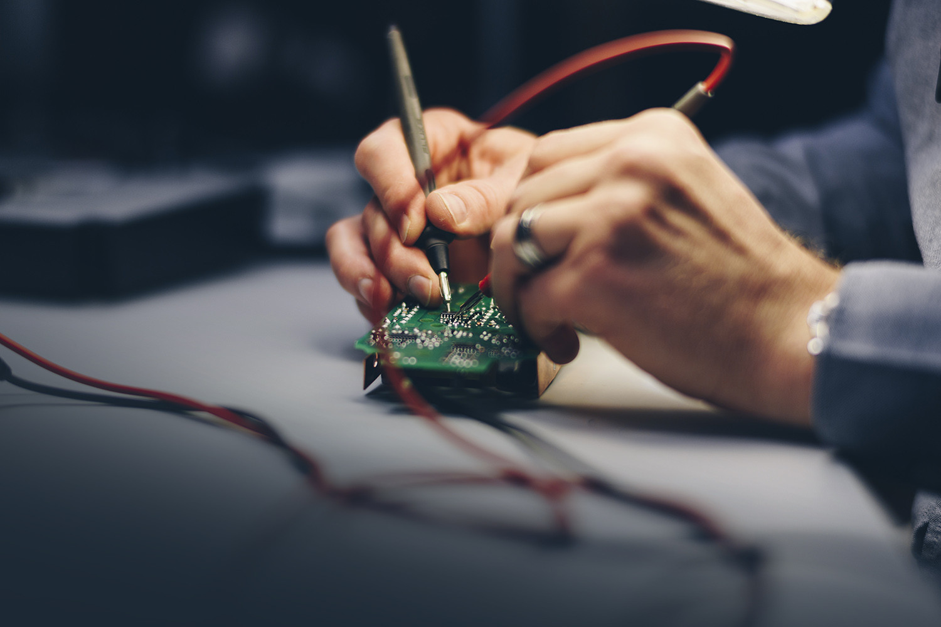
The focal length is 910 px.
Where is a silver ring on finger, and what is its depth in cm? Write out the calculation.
Pixel: (528, 242)
Endpoints: (525, 210), (532, 271)
Span in pixels = √((532 − 525)² + (271 − 210)²) = 61 px
Physical span ≈ 2.2 cm
Depth = focal length × physical span ÷ span in pixels = 910 × 2.2 ÷ 61 = 32.8 cm
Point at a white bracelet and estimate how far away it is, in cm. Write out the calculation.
Pixel: (820, 322)
Endpoints: (812, 354), (831, 291)
Span in pixels = √((831 − 812)² + (354 − 291)²) = 66 px
Physical span ≈ 2.2 cm
Depth = focal length × physical span ÷ span in pixels = 910 × 2.2 ÷ 66 = 30.3 cm
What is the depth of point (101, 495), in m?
0.283
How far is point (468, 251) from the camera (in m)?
0.460
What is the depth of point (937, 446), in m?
0.290
